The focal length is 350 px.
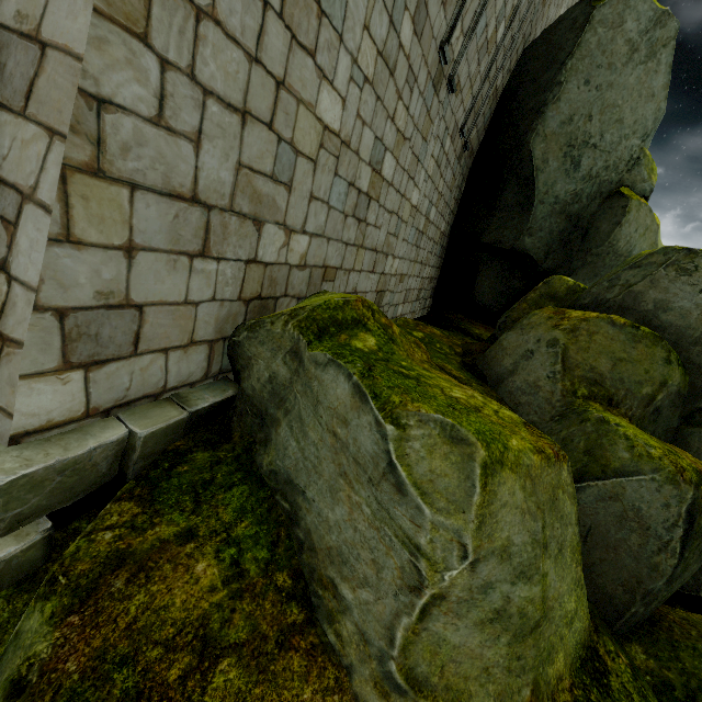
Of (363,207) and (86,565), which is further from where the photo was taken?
(363,207)

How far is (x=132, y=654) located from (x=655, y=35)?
532 inches

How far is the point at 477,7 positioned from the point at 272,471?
8168mm

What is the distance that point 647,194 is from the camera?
9.48 m

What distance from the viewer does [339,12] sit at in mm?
3141

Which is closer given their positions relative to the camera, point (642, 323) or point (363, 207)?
point (642, 323)

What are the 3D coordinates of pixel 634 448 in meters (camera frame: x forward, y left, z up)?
(2.73, -2.21, -0.76)

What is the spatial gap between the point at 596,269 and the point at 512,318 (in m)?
6.09

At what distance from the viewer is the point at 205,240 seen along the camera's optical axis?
8.61 feet

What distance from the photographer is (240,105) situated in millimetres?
2504

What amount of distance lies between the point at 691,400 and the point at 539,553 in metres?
3.43

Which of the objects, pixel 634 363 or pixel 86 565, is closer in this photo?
pixel 86 565

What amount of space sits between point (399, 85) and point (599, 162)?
7.36 m

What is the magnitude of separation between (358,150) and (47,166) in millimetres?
3368

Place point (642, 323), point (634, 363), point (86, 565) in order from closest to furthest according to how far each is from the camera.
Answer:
1. point (86, 565)
2. point (634, 363)
3. point (642, 323)

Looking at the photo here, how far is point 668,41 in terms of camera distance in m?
8.33

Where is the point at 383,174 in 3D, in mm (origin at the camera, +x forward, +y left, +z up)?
(5223, -481, 2619)

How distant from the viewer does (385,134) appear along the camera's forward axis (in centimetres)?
485

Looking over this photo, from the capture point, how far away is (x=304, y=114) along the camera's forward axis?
10.4ft

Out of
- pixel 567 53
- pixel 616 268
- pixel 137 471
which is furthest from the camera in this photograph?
pixel 567 53

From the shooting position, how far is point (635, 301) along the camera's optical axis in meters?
4.13

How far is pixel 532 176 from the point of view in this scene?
9.20 metres

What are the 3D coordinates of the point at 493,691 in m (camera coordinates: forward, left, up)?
(1.60, -0.65, -1.55)
